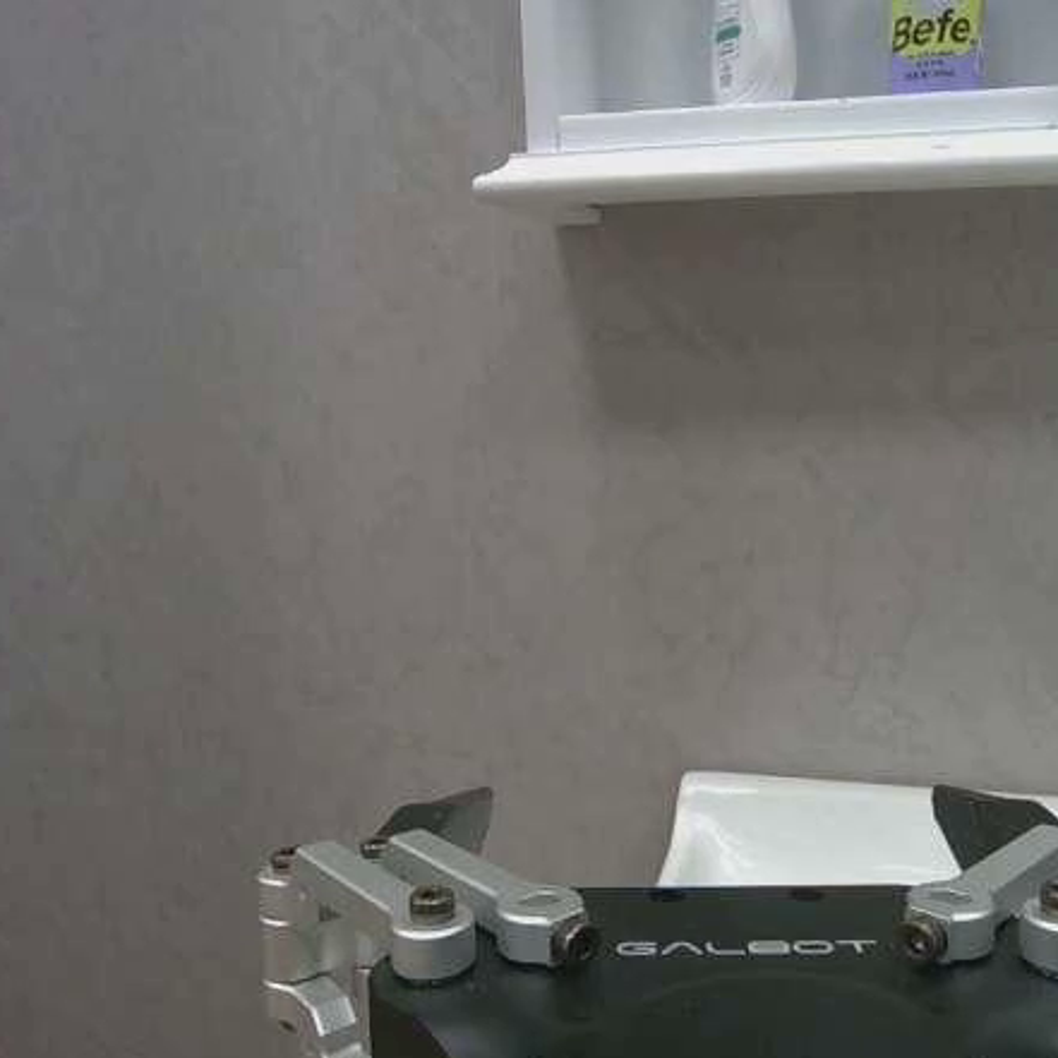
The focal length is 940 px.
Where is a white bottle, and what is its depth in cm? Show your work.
Location: (754, 61)
Edges: (713, 51), (795, 51)
Size in pixels = 795 − 713 = 82 px
Actual size ≈ 4.1 cm
Distance = focal length × actual size ÷ size in pixels = 940 × 4.1 ÷ 82 = 47.0 cm
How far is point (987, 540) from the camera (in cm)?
57.8
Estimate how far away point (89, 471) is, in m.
0.692
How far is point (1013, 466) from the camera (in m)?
0.563
